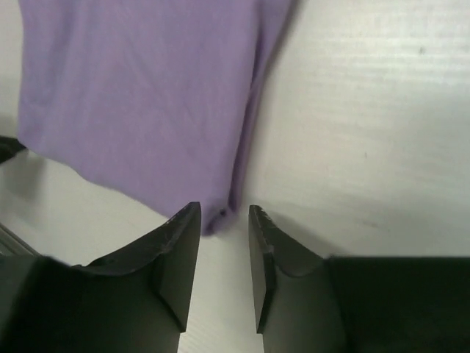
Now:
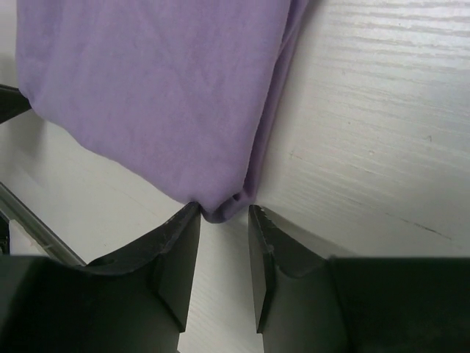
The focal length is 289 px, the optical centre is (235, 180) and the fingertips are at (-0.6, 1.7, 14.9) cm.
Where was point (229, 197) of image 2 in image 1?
[216, 212]
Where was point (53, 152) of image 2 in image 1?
[53, 192]
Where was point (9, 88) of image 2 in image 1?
[6, 138]
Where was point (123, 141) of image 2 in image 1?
[122, 172]
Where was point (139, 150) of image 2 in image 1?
[138, 179]
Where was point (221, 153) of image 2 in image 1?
[208, 177]
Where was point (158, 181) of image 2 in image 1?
[155, 203]
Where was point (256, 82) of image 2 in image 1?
[233, 120]
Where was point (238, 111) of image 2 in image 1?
[220, 143]
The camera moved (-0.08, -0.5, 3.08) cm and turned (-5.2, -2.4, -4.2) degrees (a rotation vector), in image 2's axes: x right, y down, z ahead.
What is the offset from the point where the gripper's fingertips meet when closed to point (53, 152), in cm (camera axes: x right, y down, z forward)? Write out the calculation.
In image 1: (53, 192)
Lens distortion: small
Without the rotation = (53, 192) rotated by (5.2, 2.4, 4.2) degrees = (70, 153)
Shift in x = 70 - 53 = 17 px
Pixels from centre = 70 - 235 = -165 px
Depth = (focal length * move right - pixels from centre * move ahead) / shift = (289 * (-0.08) - (-165) * 3.08) / 17 = (-23.12 - (-508.2)) / 17 = 485.08 / 17 = 28.5 cm
Right of the camera ~ -18.1 cm
Down from the camera ~ -2.8 cm
Offset = (right, down, depth) - fingertips = (-18.1, -2.8, 28.5) - (-0.6, 1.7, 14.9) = (-17.5, -4.5, 13.6) cm
Would closing now pinch that exact spot? no
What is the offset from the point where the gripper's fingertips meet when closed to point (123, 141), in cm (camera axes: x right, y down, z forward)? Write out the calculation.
In image 1: (122, 172)
Lens distortion: small
Without the rotation = (122, 172) rotated by (5.2, 2.4, 4.2) degrees = (137, 138)
Shift in x = 137 - 123 = 14 px
Pixels from centre = 137 - 235 = -98 px
Depth = (focal length * move right - pixels from centre * move ahead) / shift = (289 * (-0.08) - (-98) * 3.08) / 14 = (-23.12 - (-301.84)) / 14 = 278.72 / 14 = 19.9 cm
Right of the camera = (x - centre x) * depth / focal length = (123 - 235) * 19.9 / 289 = -7.7 cm
Down from the camera = (y - centre y) * depth / focal length = (141 - 180) * 19.9 / 289 = -2.7 cm
Offset = (right, down, depth) - fingertips = (-7.7, -2.7, 19.9) - (-0.6, 1.7, 14.9) = (-7.1, -4.4, 5.0) cm
Would closing now pinch that exact spot? no
